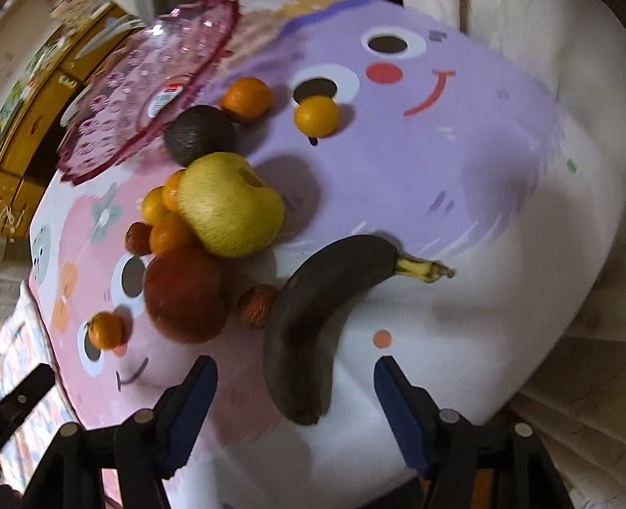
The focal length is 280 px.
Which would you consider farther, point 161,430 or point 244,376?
point 244,376

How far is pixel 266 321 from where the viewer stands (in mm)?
162

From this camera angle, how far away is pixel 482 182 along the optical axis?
0.176 metres

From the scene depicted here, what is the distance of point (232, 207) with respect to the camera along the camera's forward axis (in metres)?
0.149

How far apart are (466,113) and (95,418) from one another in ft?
1.670

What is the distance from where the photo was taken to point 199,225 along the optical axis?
151 millimetres

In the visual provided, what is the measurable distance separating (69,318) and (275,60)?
40.4 cm

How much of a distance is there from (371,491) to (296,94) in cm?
33.7

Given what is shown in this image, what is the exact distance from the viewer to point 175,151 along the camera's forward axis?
0.626 feet

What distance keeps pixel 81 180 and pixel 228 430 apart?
10.36 inches

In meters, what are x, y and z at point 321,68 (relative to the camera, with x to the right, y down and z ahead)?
(0.011, -0.181, 0.228)

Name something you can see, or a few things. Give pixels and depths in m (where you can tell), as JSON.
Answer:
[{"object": "blackened banana", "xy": [318, 324], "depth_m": 0.159}, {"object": "yellow pear-like fruit", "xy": [231, 205], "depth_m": 0.149}, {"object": "brown nut", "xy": [257, 309], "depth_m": 0.171}, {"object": "pink glass fruit plate", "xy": [149, 95]}, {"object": "red-yellow apple", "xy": [185, 294], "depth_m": 0.152}, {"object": "avocado", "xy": [199, 134], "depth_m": 0.183}]

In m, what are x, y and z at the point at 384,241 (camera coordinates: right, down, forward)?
(0.045, -0.009, 0.171)

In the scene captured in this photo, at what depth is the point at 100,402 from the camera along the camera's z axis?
222mm

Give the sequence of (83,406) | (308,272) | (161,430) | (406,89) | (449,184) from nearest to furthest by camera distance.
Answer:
(161,430)
(308,272)
(449,184)
(406,89)
(83,406)

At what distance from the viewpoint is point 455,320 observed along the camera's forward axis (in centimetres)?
16.4

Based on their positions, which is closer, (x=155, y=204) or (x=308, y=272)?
(x=308, y=272)

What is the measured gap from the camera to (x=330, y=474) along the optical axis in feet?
0.524
